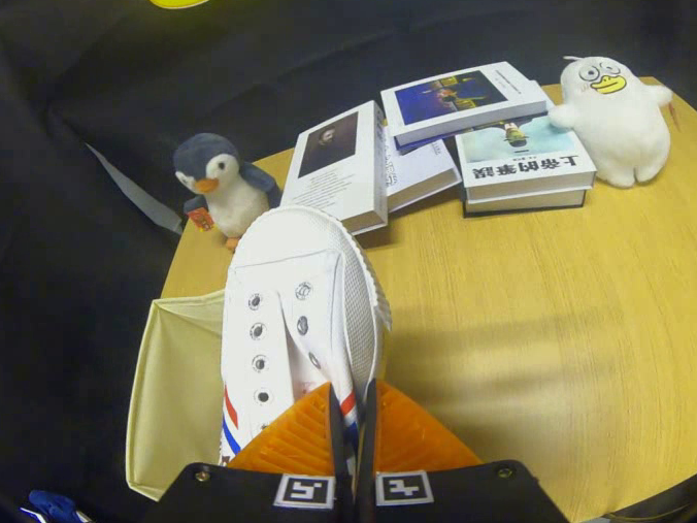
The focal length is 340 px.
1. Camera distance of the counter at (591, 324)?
290 mm, roughly.
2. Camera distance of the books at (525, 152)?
363 mm, roughly.
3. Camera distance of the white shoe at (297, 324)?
148 mm, roughly.
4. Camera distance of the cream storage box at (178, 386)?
339 mm, roughly.
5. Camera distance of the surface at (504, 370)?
313 mm, roughly.
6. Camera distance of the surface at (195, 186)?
458 mm, roughly.
